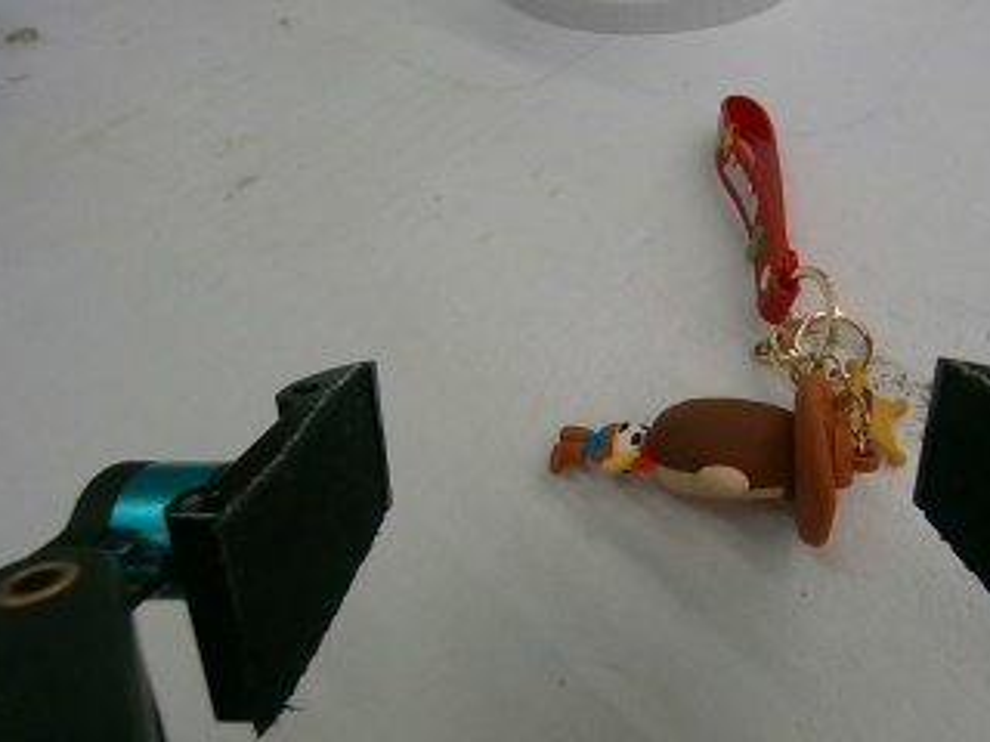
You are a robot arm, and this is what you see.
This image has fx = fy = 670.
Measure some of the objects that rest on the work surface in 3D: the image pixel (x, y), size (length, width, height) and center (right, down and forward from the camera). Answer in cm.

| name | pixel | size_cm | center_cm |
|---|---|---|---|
| brown character keychain | [833, 428] | [16.4, 8.0, 3.3] | [8.3, -3.0, 18.5] |

